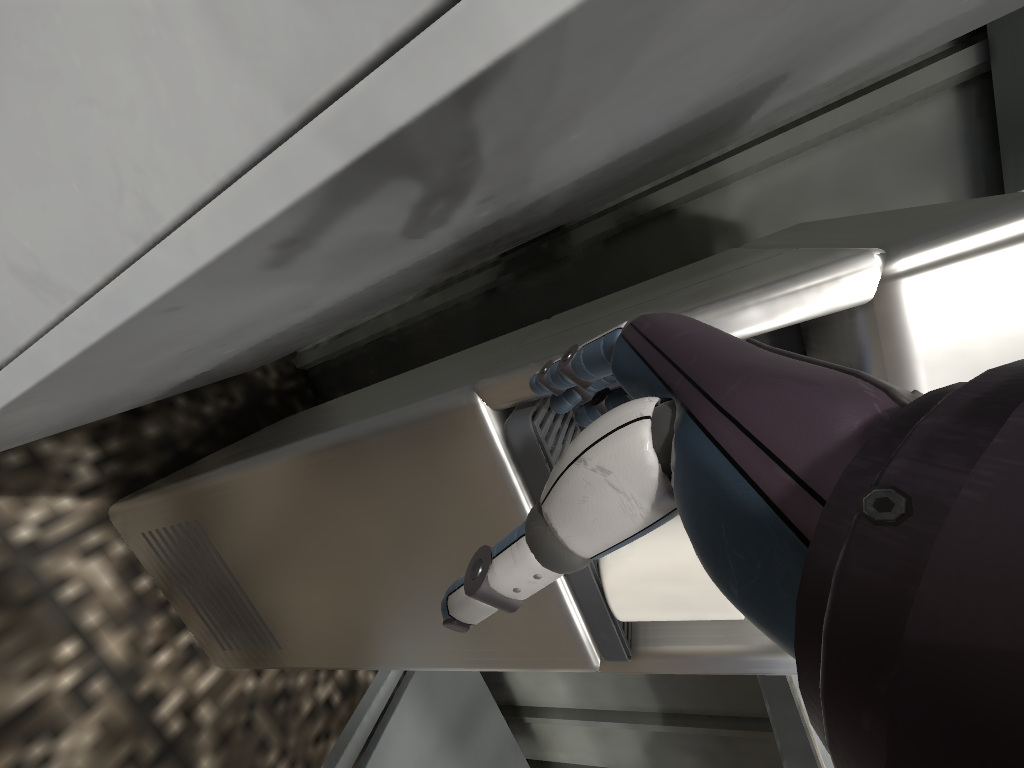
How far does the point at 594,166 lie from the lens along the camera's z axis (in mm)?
289

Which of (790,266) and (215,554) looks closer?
(790,266)

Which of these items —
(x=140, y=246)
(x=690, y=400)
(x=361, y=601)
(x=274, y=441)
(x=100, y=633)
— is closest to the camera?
(x=690, y=400)

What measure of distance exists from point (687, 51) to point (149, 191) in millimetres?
243

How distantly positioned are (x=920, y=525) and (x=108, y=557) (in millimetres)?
824

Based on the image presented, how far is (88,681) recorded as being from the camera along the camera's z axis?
0.491 metres

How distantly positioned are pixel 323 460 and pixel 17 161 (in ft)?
0.867

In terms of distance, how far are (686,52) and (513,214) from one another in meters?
0.192

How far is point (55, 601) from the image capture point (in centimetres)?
48.6

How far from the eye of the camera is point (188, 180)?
0.530 ft

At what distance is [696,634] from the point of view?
0.334 metres

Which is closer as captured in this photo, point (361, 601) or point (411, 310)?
point (361, 601)

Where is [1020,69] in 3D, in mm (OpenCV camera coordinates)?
(549, -340, 410)

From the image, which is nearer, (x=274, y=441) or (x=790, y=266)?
(x=790, y=266)

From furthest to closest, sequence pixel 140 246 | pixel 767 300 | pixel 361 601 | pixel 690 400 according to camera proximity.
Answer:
pixel 361 601
pixel 767 300
pixel 140 246
pixel 690 400

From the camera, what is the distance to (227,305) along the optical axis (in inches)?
9.90

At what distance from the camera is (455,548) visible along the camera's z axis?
0.355 meters

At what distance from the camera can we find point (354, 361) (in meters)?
0.867

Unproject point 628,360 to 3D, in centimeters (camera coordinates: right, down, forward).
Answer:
(3.0, -0.6, 9.8)

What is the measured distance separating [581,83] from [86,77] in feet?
0.678

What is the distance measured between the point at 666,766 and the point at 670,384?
4.679 ft

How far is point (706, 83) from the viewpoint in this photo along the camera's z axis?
210 millimetres

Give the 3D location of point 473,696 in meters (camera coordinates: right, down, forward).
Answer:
(-0.083, 0.677, 0.823)
